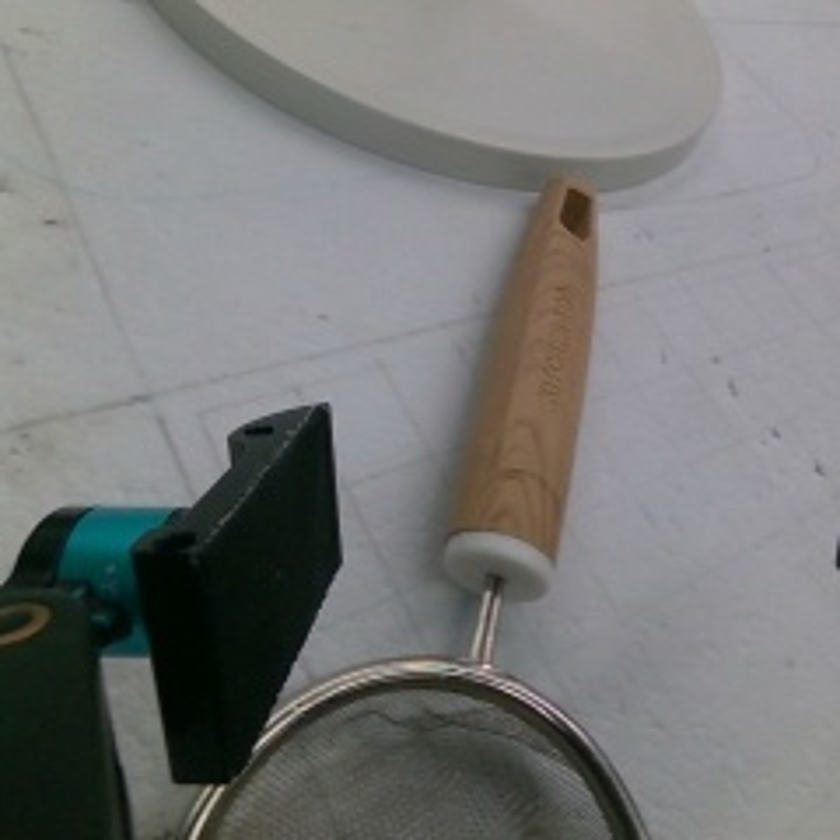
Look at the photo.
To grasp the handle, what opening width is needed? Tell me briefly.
Something like 0.8 inches.
